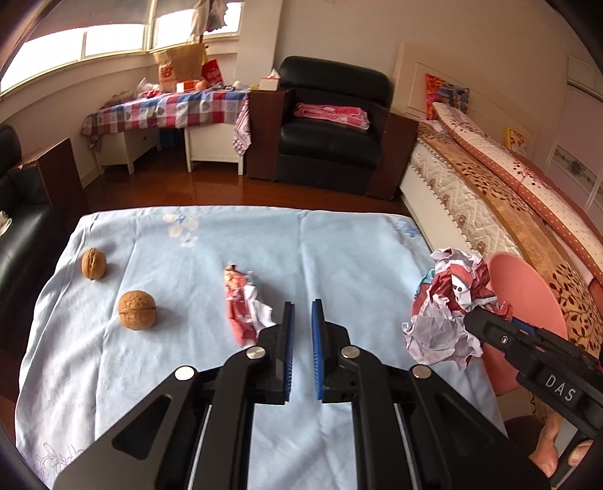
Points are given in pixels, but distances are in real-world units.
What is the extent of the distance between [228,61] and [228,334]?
2028 millimetres

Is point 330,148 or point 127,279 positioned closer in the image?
point 127,279

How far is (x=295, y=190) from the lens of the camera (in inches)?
51.56

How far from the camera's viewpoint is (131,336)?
15.8 cm

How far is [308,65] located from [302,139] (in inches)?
28.51

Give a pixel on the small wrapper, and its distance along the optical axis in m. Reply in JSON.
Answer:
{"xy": [241, 302], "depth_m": 0.189}

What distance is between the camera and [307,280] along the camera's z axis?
23.9 cm

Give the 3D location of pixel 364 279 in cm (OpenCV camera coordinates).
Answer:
(6.9, 3.4, 25.1)

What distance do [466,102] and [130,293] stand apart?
2119mm

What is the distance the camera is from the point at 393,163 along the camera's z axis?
3.895 ft

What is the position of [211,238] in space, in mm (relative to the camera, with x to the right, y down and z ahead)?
(-106, -11, 257)

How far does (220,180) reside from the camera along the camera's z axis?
130.1 centimetres

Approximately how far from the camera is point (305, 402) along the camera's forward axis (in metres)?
0.151

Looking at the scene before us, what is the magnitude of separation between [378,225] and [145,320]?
0.291 metres

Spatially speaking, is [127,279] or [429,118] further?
[429,118]

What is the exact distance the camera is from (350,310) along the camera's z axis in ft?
0.722

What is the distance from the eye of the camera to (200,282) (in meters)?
0.216

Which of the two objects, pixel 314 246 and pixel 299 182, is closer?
pixel 314 246

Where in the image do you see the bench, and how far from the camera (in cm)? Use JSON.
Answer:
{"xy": [339, 245], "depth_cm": 27.8}
